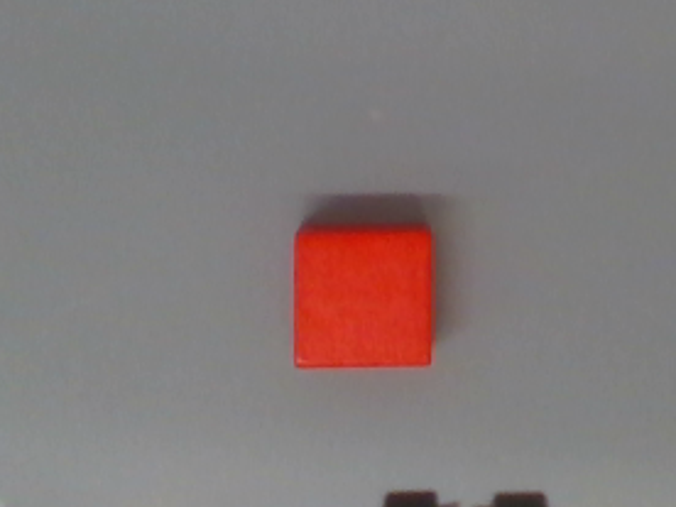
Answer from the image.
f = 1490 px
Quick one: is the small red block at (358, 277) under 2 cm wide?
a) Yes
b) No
b
